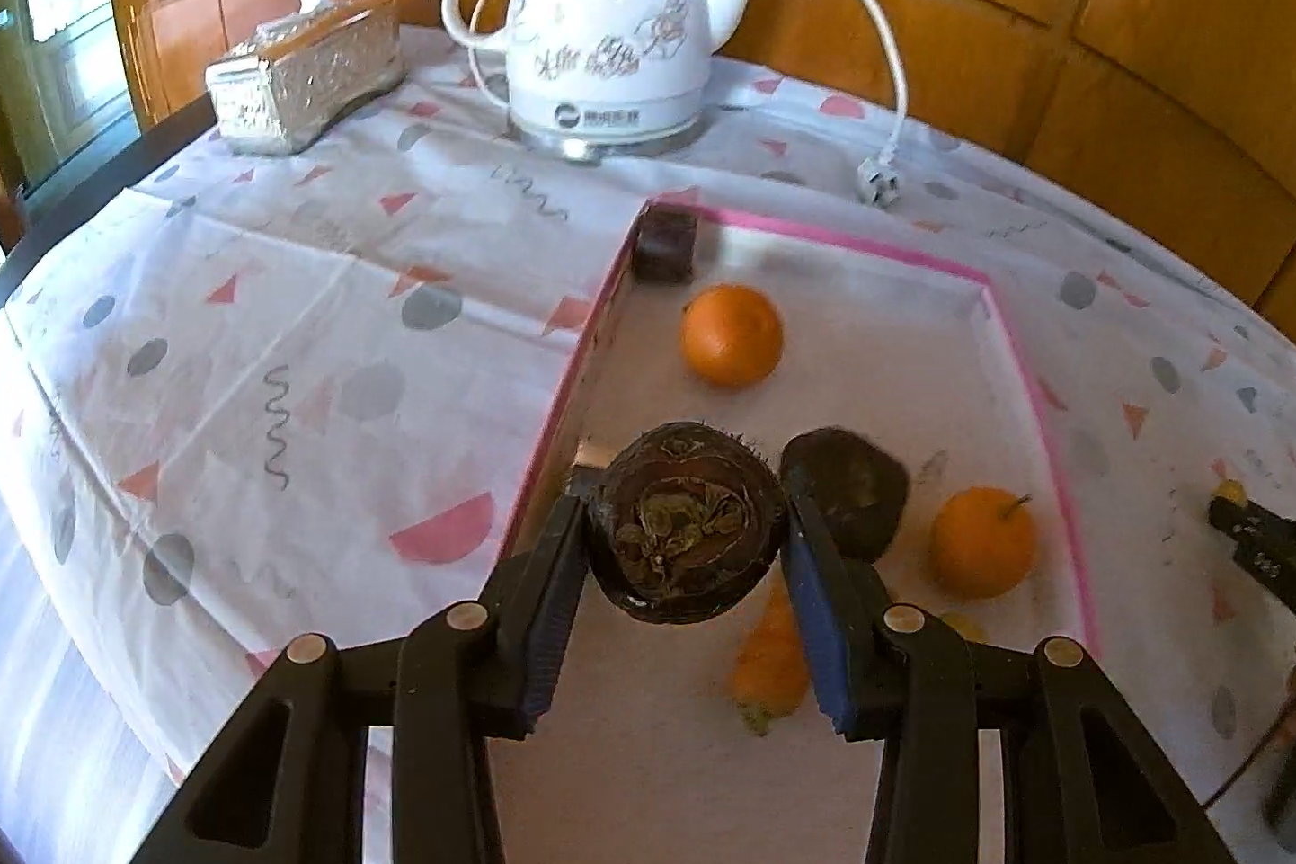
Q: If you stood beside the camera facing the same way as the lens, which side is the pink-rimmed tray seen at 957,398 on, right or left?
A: Right
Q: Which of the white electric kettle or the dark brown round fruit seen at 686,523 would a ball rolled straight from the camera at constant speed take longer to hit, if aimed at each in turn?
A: The white electric kettle
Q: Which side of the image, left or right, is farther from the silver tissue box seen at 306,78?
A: Right
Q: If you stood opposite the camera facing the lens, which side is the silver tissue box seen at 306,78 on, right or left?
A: Right
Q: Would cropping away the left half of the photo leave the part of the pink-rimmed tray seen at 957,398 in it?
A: Yes
